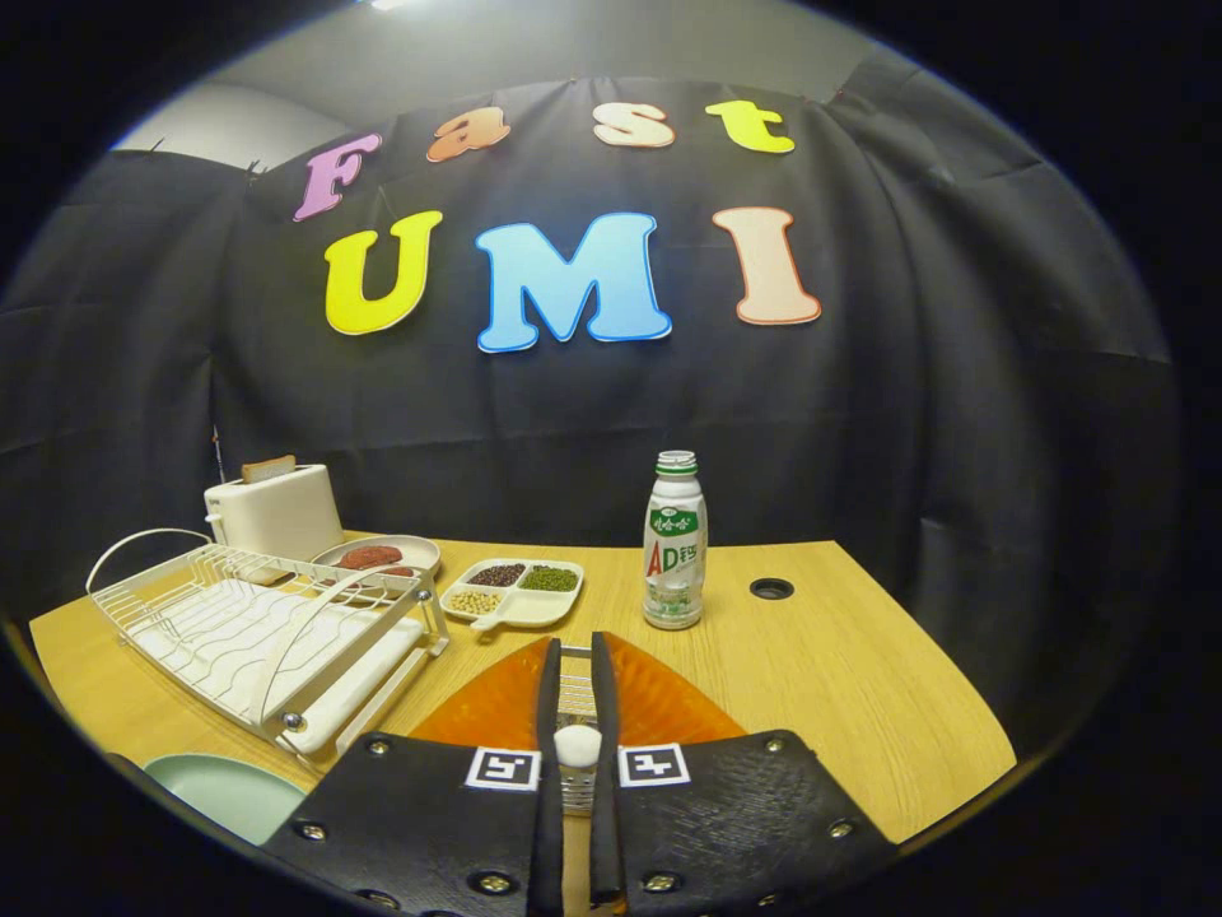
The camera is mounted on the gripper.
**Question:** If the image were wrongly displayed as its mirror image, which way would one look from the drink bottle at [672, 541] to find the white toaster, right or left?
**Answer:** right

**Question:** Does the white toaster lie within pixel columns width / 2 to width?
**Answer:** no

